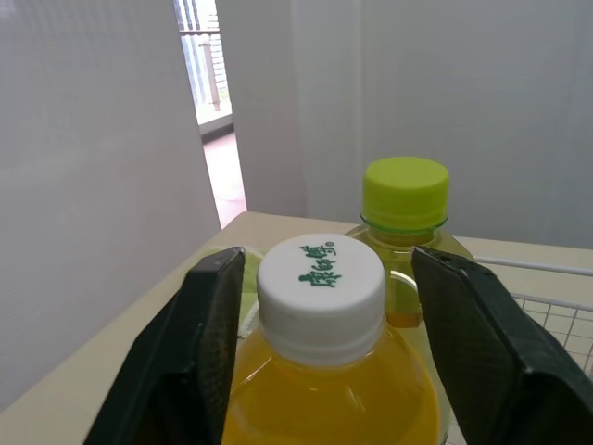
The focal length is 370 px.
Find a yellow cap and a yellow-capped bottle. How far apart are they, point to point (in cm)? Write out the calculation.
Yellow cap: pixel (404, 189), depth ≈ 10.5 cm
Yellow-capped bottle: pixel (324, 375), depth ≈ 8.6 cm
Difference across the image ≈ 5.2 cm
Depth difference = 10.5 - 8.6 = 1.9 cm
Total distance = √(difference across the image² + depth difference²) = √(5.2² + 1.9²) = 5.5 cm
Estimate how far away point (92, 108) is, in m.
0.655
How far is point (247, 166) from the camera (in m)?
0.980
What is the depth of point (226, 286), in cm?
8.5
